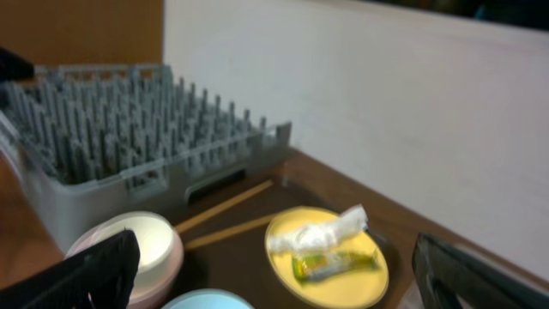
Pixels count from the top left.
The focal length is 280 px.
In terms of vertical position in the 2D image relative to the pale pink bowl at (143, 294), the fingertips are further up.
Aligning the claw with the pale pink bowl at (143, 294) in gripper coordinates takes 131 millimeters left and 176 millimeters down.
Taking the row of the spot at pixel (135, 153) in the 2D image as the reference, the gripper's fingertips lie below it.
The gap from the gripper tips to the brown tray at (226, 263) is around 321 millimeters.
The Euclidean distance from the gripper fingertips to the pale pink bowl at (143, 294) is 251 millimeters.
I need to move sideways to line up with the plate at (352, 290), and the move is 109 millimeters right.
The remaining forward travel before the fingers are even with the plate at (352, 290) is 196 millimeters.
